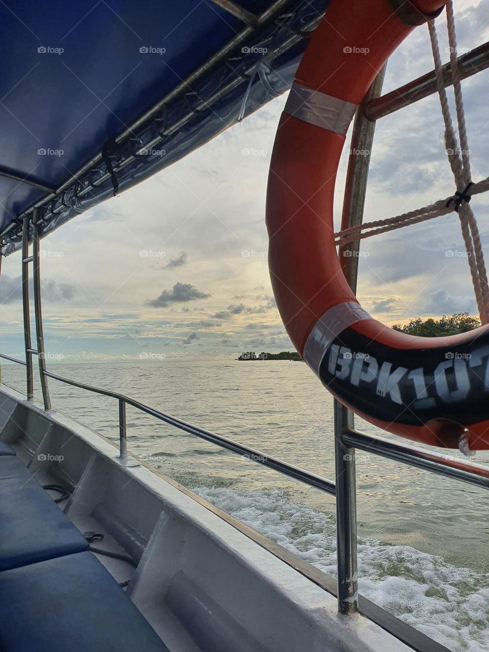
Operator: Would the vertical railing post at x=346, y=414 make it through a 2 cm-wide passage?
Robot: no
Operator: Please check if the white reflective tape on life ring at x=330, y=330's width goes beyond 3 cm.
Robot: yes
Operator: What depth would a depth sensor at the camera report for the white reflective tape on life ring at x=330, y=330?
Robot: 86.5 cm
